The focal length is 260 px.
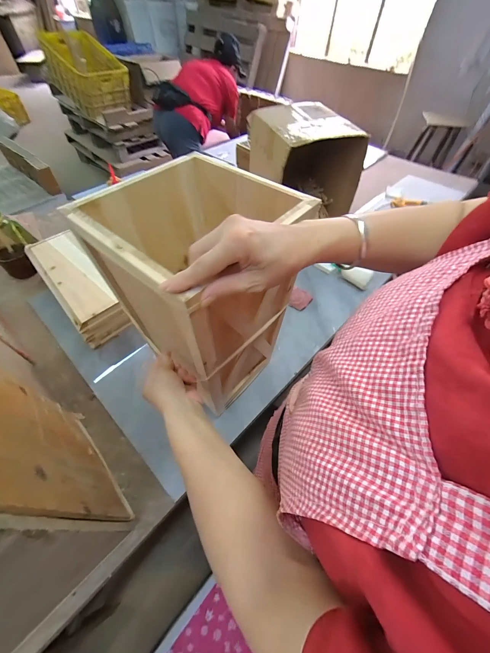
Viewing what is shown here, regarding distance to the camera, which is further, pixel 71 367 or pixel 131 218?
pixel 71 367

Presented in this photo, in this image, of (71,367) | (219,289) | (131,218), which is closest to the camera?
(219,289)

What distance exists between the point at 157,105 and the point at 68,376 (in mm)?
1572

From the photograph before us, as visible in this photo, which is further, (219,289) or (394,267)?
(394,267)

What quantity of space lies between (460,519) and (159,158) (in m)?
2.917

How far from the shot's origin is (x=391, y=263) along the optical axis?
1.049 ft

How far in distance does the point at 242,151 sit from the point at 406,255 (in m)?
0.971

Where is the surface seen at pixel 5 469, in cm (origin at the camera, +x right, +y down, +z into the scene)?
(-25.3, 15.1, 27.8)

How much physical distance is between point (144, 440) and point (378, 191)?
1.511 metres

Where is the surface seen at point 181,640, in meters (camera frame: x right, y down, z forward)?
(-0.143, 0.710, 0.596)

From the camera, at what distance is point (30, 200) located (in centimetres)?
215.1

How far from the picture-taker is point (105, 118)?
2.028 meters

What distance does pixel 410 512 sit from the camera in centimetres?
11.3

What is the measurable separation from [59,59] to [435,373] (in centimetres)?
296.6

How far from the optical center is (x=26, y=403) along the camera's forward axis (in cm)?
44.8

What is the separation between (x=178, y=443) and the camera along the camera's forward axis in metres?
0.314

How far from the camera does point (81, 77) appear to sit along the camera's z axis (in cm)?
193.9

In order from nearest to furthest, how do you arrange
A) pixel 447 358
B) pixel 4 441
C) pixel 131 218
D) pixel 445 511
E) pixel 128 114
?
pixel 445 511 < pixel 447 358 < pixel 4 441 < pixel 131 218 < pixel 128 114

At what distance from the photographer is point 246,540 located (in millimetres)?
235

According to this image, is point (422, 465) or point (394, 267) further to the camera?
point (394, 267)

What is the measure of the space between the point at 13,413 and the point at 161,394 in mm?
224

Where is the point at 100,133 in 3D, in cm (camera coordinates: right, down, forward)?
(-120.4, -160.7, 219.7)

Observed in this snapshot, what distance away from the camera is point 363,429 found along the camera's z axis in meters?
0.156
